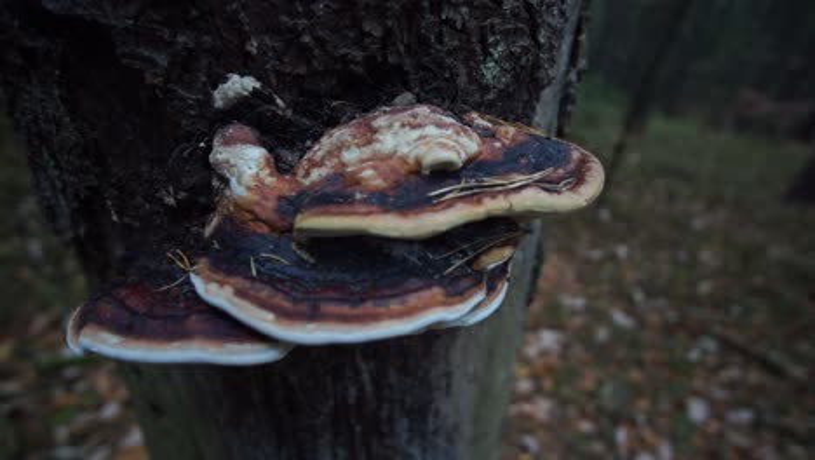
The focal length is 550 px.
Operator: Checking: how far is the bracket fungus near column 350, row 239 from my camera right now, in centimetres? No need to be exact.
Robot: 28
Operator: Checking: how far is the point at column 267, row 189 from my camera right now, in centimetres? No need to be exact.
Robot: 28
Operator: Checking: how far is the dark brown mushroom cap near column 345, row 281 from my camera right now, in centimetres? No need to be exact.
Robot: 27
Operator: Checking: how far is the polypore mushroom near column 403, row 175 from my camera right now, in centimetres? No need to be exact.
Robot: 27
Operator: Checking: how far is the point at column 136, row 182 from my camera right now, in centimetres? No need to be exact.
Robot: 32
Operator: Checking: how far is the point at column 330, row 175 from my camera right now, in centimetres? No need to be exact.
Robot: 27
